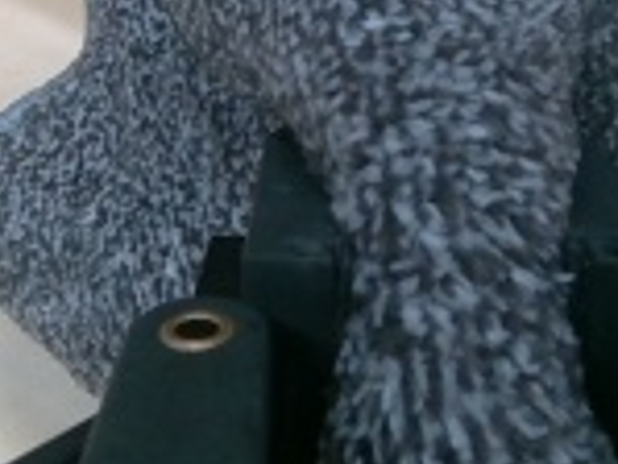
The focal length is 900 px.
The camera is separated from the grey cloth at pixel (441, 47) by 8.3 centimetres.
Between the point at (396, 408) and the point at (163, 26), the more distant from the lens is the point at (163, 26).
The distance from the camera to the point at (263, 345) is 7.2 centimetres.
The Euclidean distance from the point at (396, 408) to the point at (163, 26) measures 6.8 centimetres.
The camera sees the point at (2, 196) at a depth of 13.0 centimetres.
